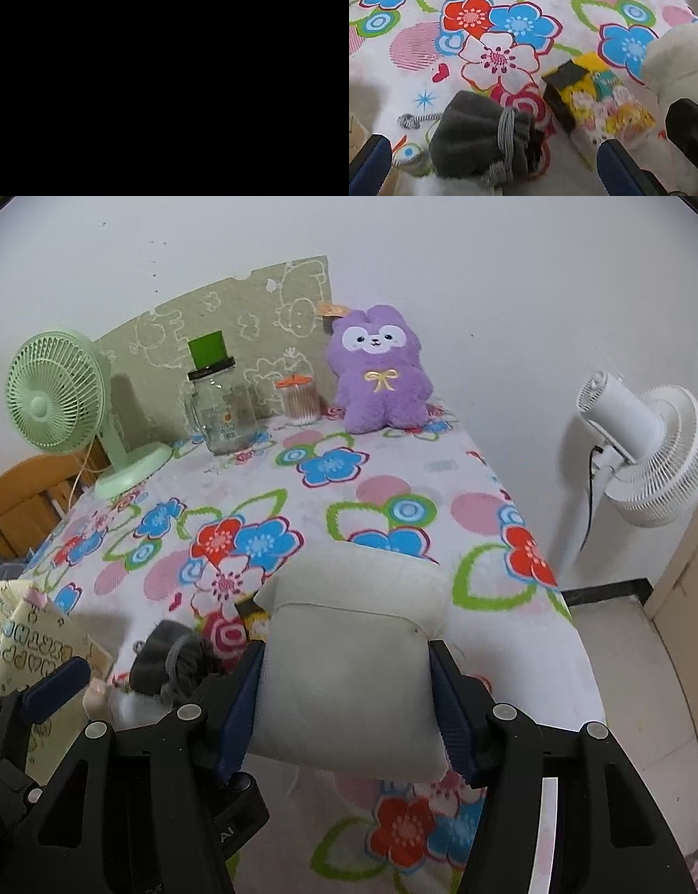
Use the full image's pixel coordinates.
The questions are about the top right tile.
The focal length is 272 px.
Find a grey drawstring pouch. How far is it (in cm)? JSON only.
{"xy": [481, 143], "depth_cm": 13.5}
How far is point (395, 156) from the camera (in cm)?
16.6
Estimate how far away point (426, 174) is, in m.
0.16
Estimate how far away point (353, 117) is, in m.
0.15
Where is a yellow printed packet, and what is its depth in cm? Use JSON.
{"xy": [600, 107], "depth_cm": 15.8}
